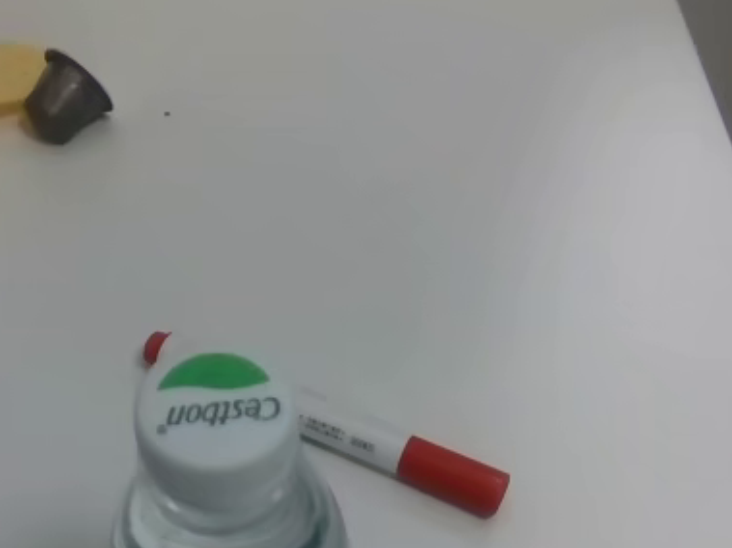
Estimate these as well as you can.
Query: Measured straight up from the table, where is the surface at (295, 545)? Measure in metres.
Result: 0.140 m.
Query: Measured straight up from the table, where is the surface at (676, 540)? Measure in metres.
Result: 0.000 m.
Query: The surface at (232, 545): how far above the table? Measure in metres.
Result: 0.151 m.
